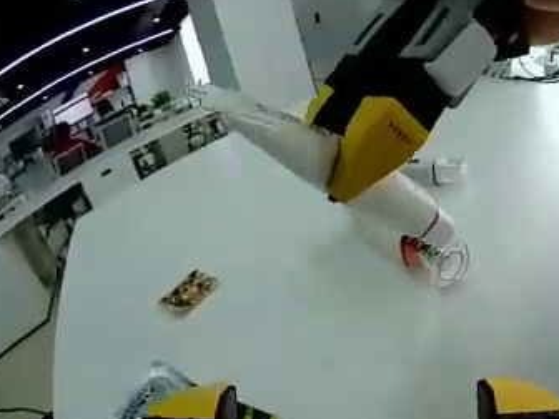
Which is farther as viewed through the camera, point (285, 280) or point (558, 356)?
point (285, 280)

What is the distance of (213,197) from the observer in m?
0.675

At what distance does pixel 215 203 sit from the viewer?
0.638 m

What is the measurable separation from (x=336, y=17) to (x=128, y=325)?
137.04 inches

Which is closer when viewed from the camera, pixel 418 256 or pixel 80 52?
pixel 418 256

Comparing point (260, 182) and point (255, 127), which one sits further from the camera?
point (260, 182)

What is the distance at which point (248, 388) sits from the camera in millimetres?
249

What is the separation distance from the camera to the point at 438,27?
12.5 cm

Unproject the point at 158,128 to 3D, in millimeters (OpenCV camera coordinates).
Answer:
(-1047, -679, 2828)

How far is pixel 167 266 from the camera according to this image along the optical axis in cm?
48.4

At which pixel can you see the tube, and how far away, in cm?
(270, 135), 13.1 cm

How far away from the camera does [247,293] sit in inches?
14.22

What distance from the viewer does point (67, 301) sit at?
511mm

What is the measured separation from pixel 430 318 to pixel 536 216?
17.4 centimetres

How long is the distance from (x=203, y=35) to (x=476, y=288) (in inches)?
122.45

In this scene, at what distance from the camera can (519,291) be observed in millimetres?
225

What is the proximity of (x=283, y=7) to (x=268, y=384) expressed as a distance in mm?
3034

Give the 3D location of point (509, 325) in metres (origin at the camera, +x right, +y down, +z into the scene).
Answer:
(0.163, 0.084, 0.204)

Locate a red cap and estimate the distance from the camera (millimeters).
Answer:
[413,253], 291 millimeters

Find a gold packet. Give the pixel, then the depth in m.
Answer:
[187,293], 0.401 m
